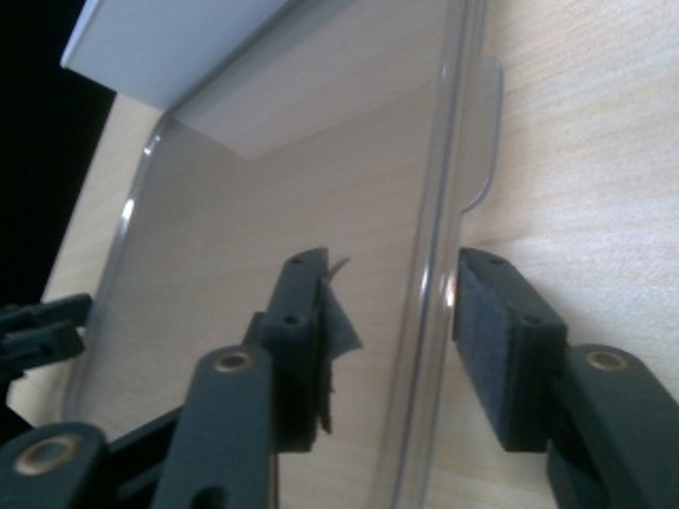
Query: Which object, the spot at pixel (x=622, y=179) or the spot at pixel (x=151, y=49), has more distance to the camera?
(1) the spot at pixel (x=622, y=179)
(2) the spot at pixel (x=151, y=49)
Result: 2
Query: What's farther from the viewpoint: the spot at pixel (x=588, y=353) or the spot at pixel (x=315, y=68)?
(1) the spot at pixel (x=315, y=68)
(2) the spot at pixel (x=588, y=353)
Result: 1
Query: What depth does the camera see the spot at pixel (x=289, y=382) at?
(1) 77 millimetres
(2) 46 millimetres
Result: 1
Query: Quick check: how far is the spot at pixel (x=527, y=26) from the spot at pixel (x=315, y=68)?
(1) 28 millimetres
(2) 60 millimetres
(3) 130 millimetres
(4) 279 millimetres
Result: 3
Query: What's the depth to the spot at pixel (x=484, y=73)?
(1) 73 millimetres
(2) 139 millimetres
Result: 2
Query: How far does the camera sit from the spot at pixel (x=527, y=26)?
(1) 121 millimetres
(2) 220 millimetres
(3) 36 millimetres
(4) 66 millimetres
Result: 1
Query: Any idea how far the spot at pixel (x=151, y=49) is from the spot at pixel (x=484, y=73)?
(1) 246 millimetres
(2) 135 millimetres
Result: 1
